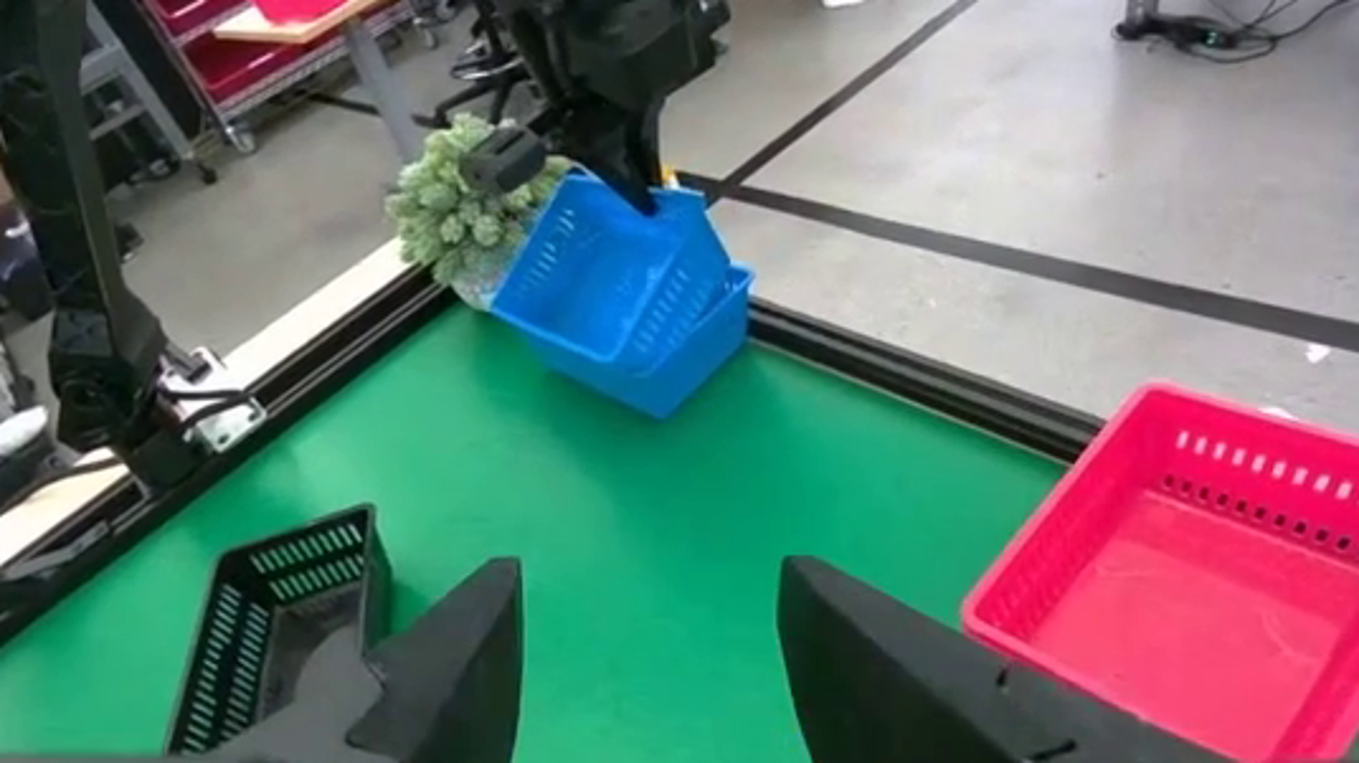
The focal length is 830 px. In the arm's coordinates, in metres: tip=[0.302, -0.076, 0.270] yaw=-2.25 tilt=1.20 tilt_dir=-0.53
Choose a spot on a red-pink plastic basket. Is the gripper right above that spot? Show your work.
Red-pink plastic basket: pixel (1180, 586)
Spot straight below the gripper: below the picture
Gap right in the picture ~ 0.165 m
Gap up in the picture ~ 0.152 m
Picture right, in the arm's axes = (cos(yaw), sin(yaw)) = (cos(-2.25), sin(-2.25)) = (-0.628, -0.778)
Picture up, in the arm's axes = (-sin(yaw), cos(yaw)) = (0.778, -0.628)
Move = gap right * picture right + gap up * picture up = 0.165 * (-0.628, -0.778) + 0.152 * (0.778, -0.628) = (0.015, -0.224) m
New position = tip + move = (0.302, -0.076) + (0.015, -0.224) = (0.317, -0.300) m
Length of the move = sqrt(0.015**2 + (-0.224)**2) = 0.225 m
Lined up (within 0.02 m)? 0.225 >= 0.02, so no
